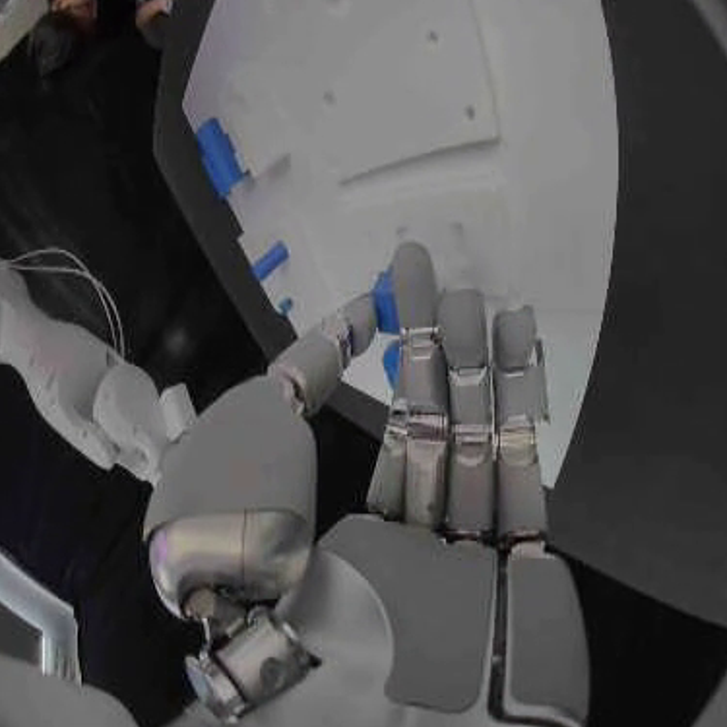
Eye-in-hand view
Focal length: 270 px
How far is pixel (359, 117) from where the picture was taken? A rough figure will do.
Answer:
Depth: 120 mm.
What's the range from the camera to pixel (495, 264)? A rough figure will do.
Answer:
Somewhere near 125 mm.
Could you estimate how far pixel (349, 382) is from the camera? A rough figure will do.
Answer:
The depth is 394 mm.
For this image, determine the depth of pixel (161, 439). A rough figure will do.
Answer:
Roughly 247 mm from the viewpoint.
